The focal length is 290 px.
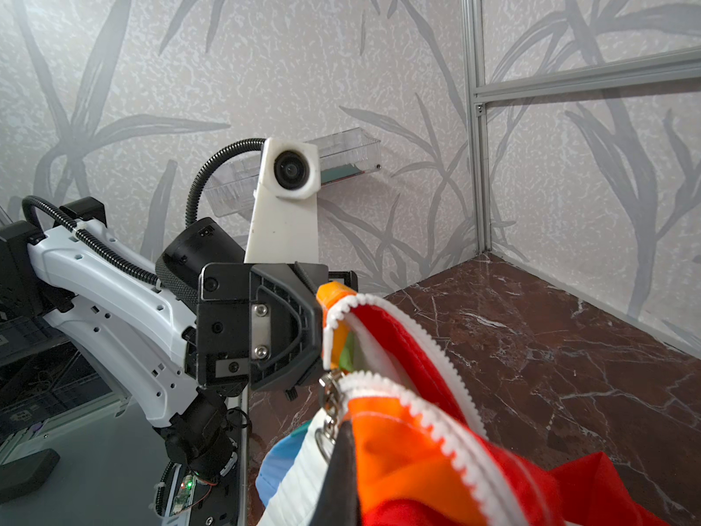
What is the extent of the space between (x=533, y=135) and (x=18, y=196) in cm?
102.0

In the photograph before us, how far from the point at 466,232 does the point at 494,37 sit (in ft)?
1.458

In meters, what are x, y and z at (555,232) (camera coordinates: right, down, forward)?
(0.461, -0.063, 0.656)

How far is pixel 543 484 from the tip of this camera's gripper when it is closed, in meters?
0.052

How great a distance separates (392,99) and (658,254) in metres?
0.575

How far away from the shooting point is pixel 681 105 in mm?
399

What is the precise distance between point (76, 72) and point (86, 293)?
1.514ft

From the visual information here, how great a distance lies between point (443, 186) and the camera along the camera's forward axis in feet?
2.641

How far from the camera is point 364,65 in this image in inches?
25.50

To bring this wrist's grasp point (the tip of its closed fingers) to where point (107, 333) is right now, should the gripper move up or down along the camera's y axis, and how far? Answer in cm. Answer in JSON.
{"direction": "down", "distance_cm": 2.8}

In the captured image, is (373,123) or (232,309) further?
(373,123)

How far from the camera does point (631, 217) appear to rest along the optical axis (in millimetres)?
503

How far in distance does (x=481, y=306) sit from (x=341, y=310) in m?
0.644

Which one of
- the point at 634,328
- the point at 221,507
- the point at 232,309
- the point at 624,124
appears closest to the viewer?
the point at 221,507

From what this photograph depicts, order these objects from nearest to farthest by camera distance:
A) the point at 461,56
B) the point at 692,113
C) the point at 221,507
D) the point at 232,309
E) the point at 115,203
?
the point at 221,507 → the point at 232,309 → the point at 692,113 → the point at 115,203 → the point at 461,56

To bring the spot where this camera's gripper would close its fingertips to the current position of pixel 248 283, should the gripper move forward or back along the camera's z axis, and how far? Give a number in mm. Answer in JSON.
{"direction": "forward", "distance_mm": 78}

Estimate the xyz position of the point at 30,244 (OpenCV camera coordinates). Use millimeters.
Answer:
(-314, -17, 295)

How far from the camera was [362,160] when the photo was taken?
2.000 feet

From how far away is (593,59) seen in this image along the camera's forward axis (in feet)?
1.568

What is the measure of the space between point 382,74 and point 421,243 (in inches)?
16.20

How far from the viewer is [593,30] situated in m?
0.464

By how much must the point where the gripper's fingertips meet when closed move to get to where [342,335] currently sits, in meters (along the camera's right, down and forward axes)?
(-0.003, -0.028, 0.009)

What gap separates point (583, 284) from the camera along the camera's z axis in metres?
0.629

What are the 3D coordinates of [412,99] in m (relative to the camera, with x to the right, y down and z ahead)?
(0.148, -0.362, 0.701)

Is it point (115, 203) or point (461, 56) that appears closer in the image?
point (115, 203)

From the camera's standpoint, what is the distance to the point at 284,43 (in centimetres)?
59.4

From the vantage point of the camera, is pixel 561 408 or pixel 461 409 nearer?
pixel 461 409
